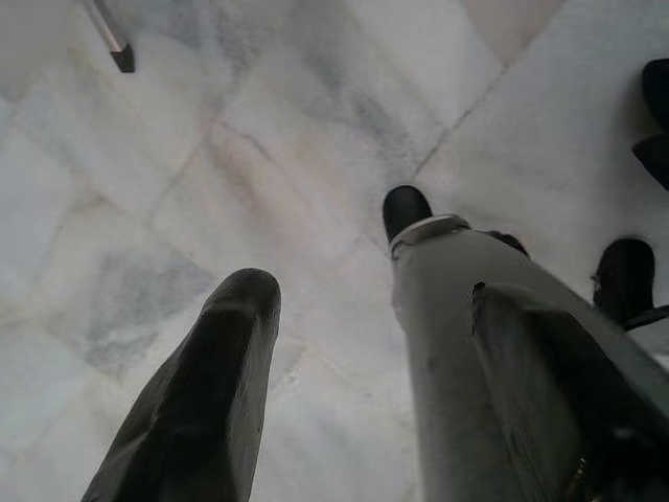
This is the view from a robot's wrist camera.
Operator: camera to the spot at (x=82, y=215) distance pls
(Unit: m)
Robot: 0.665 metres
Operator: please estimate depth for the spot at (x=58, y=197)
(Unit: m)
Robot: 0.663 metres
Operator: For this image, determine the depth of the spot at (x=528, y=81). (Unit: m)
Robot: 0.583 metres
